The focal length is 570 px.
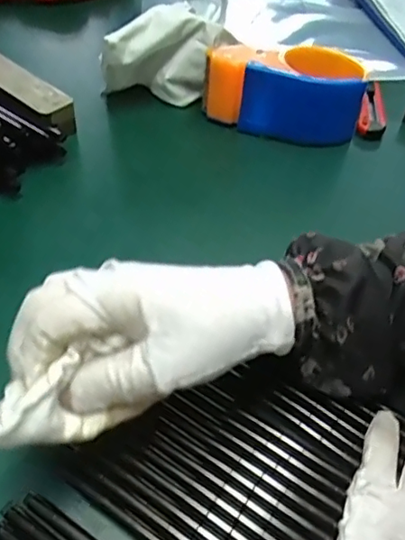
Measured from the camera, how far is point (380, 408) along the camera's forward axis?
0.317 m

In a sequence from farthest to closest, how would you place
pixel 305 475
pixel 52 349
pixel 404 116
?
pixel 404 116 > pixel 305 475 > pixel 52 349

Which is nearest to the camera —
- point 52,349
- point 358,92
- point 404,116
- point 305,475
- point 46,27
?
point 52,349

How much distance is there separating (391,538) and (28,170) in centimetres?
35.7

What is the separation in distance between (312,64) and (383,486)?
0.390 metres

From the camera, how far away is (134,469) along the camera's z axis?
0.959 ft

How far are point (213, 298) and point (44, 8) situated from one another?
0.524m

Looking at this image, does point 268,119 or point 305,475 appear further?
point 268,119

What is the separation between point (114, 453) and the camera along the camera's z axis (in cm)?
29.7

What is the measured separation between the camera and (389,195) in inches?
20.46

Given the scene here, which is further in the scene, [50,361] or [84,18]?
[84,18]

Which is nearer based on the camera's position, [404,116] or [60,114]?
[60,114]

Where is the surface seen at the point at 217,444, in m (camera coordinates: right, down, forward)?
(0.008, 0.092, 0.302)

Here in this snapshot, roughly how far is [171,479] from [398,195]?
0.348 metres

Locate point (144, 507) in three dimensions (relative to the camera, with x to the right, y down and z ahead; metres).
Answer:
(-0.028, 0.115, 0.280)

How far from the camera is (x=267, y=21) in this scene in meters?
0.646

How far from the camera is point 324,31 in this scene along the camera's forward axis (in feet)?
2.182

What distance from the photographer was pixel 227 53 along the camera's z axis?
18.68 inches

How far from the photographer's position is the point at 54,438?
248 mm

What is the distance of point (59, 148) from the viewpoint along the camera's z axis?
455 mm

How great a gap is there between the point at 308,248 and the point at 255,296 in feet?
0.137

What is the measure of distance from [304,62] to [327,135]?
0.272 feet

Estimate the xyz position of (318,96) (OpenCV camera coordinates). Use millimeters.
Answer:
(98, -145, 469)
